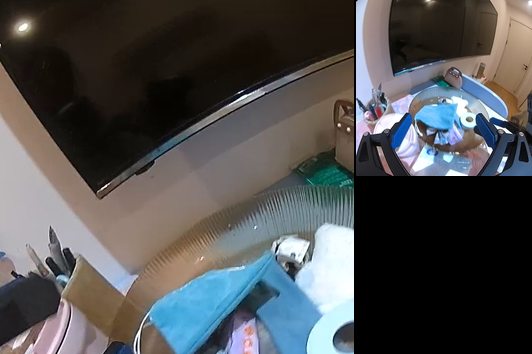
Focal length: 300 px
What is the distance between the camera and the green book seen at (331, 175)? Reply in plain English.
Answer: Approximately 393 millimeters.
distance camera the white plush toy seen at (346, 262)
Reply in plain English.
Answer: Roughly 209 millimeters.
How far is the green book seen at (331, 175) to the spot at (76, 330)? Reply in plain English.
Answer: That's roughly 378 millimeters.
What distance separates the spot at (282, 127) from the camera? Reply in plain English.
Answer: I'd say 451 millimeters.
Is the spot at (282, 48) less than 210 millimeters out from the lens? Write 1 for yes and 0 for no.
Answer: 0
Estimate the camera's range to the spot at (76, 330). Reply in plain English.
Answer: It's roughly 205 millimeters from the lens.
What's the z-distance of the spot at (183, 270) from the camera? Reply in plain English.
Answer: 333 millimeters.
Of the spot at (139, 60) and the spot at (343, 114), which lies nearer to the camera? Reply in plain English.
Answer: The spot at (139, 60) is the nearer one.
